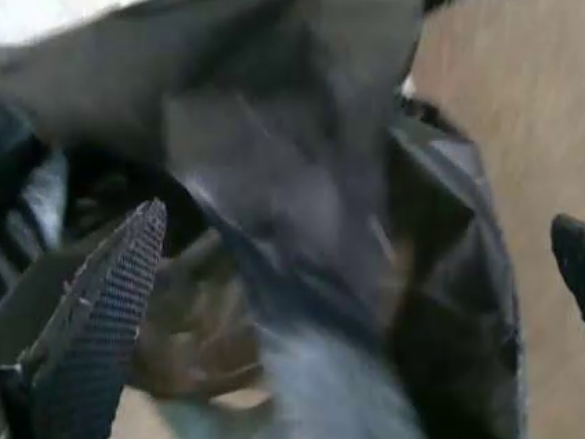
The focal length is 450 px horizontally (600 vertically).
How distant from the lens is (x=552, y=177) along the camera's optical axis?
411mm

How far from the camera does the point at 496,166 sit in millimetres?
444

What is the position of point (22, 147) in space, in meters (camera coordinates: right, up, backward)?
(-0.157, 0.032, -0.261)

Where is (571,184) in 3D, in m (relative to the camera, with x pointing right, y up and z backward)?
(0.253, 0.024, -0.399)

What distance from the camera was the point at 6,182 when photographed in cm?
26.9

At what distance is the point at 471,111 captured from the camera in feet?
1.57

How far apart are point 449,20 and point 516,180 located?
186 mm

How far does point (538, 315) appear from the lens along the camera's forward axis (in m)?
0.38

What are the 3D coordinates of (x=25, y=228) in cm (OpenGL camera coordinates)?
(-16.3, -0.4, -27.4)

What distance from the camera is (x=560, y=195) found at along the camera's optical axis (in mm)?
401

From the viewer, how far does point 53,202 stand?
0.882 ft

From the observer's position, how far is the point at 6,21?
21.46 inches

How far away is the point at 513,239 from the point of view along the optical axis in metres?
0.41
